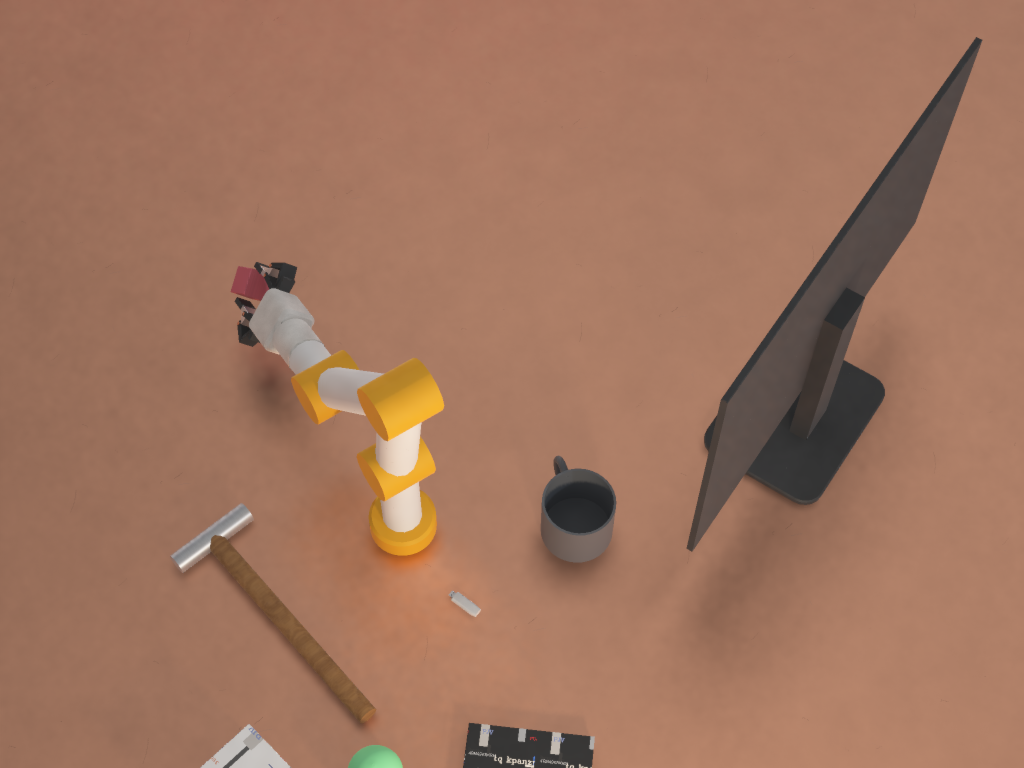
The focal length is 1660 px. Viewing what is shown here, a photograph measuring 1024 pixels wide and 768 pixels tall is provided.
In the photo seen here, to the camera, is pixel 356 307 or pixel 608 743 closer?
pixel 608 743

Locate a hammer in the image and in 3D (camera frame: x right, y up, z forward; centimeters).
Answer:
[270,604], at (-29.4, -26.9, 201.8)

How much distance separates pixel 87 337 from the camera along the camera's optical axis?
2.24 meters

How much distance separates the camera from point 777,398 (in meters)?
1.94

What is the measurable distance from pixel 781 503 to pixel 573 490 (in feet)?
0.88

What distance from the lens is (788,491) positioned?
6.944ft

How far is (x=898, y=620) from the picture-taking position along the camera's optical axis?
2039 millimetres

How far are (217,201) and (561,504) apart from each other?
679mm

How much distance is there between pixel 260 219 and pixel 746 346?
2.307 ft

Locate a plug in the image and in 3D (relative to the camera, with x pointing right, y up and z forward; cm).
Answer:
[464, 603], at (-5.8, -27.0, 203.9)

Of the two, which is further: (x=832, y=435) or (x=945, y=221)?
(x=945, y=221)

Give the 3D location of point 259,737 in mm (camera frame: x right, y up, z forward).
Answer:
(-289, -404, 1894)

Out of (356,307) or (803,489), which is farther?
(356,307)

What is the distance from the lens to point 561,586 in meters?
2.06

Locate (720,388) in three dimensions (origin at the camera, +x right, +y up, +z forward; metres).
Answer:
(0.277, -0.006, 2.204)

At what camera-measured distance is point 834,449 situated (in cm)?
214.8

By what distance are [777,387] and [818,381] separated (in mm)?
158

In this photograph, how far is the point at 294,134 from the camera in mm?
2416

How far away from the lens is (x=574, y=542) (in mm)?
2026
